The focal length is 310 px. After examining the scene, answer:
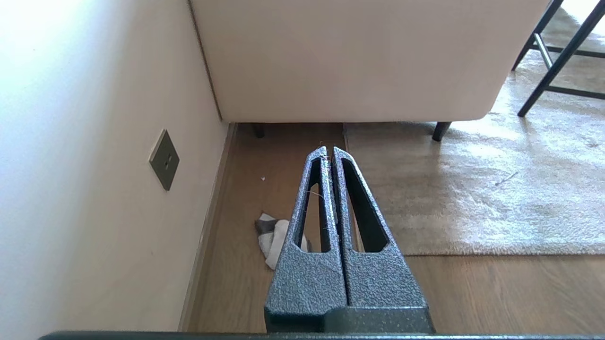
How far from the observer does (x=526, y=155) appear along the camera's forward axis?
3.467ft

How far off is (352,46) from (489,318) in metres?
0.740

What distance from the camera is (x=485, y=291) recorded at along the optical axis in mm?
767

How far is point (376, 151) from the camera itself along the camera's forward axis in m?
1.072

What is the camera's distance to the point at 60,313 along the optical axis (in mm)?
326

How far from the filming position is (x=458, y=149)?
1077 millimetres

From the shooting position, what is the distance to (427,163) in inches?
40.84

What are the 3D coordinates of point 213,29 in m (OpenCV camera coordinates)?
(-0.213, -0.357, 0.746)

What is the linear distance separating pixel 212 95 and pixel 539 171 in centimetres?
106.9

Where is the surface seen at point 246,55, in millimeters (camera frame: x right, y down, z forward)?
(-141, -313, 796)

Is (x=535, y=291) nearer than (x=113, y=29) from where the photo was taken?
No

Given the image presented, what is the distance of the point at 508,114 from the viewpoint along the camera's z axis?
120.4cm

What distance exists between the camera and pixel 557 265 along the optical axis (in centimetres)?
80.6

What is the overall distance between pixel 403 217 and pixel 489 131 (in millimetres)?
550

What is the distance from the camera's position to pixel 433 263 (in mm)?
816

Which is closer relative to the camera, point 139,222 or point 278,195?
point 139,222

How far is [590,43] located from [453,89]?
1347 millimetres

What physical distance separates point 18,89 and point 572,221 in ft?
3.999

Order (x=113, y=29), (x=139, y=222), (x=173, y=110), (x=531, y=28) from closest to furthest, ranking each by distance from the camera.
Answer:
1. (x=113, y=29)
2. (x=139, y=222)
3. (x=173, y=110)
4. (x=531, y=28)

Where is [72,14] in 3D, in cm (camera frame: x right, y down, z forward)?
(-25.5, -18.0, 34.1)

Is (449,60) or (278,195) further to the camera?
(278,195)

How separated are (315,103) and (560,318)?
32.06 inches

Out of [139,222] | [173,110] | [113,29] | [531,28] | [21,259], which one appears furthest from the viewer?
[531,28]
